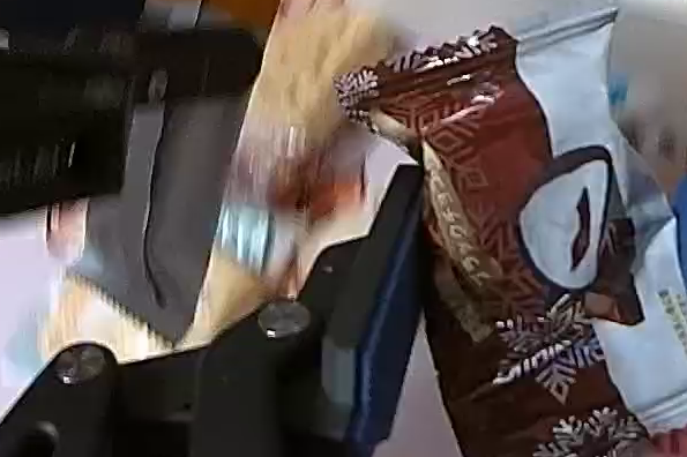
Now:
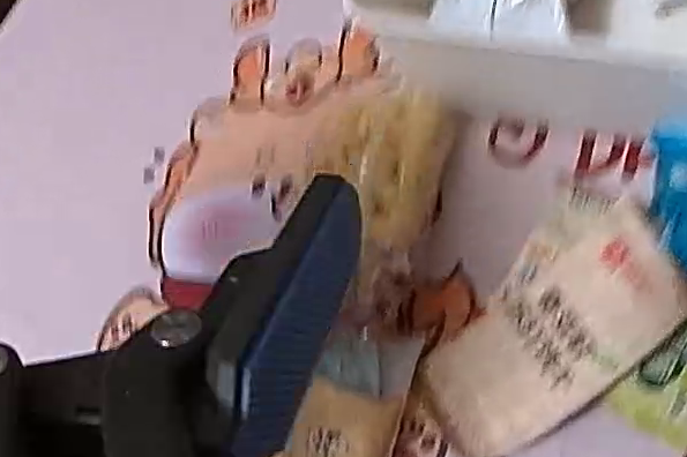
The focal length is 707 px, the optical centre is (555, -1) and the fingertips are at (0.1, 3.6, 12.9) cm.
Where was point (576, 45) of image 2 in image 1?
out of view
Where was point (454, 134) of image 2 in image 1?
[389, 45]
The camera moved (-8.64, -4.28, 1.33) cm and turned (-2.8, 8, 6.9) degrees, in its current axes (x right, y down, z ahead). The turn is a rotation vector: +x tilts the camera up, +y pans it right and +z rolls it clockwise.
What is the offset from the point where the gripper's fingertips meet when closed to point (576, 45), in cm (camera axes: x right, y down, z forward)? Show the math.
Match in image 1: out of view, so can't triangulate
Estimated depth ≈ 27.7 cm
Right of the camera = (x − centre x) × depth / focal length = (576 − 555) × 27.7 / 707 = 0.8 cm
Down from the camera = (y − centre y) × depth / focal length = (45 − (-1)) × 27.7 / 707 = 1.8 cm
Offset = (right, down, depth) − fingertips = (0.8, 1.8, 27.7) − (0.1, 3.6, 12.9) = (0.7, -1.8, 14.8) cm
Between the fingers? no
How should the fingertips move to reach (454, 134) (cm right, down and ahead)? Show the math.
Match in image 1: (389, 45)
Lens distortion: small
With the camera's turn undone = (389, 45) rotated by (2.8, -8, -6.9) degrees = (286, 38)
Parallax in x = 286 − 454 = -168 px
Pixels from centre = 286 − 555 = -269 px
Depth = (focal length × move right − pixels from centre × move ahead) / parallax = (707 × (-8.64) − (-269) × 1.33) / (-168) = (-6108.48 − (-357.77)) / (-168) = -5750.71 / (-168) = 34.2 cm
Right of the camera ≈ -5.0 cm
Down from the camera ≈ 6.7 cm
Offset = (right, down, depth) − fingertips = (-5.0, 6.7, 34.2) − (0.1, 3.6, 12.9) = (-5.1, 3.1, 21.3) cm
Between the fingers? no
